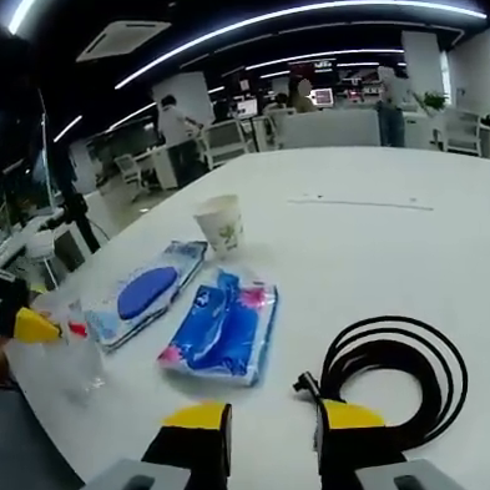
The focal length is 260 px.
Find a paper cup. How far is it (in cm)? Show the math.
Pixel: (220, 221)
Opposite edges: (205, 234), (240, 215)
Size in the image = √((240 − 205)² + (234 − 215)²) = 40 px
True size ≈ 5.7 cm
Distance = focal length × true size / size in the image = 260 × 5.7 / 40 = 37.0 cm
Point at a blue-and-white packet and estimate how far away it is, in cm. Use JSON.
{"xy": [136, 299], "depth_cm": 34.3}
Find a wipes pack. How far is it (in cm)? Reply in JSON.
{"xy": [222, 339], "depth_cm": 24.5}
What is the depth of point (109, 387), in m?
0.241
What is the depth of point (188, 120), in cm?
300.8
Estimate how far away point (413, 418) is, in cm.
16.0
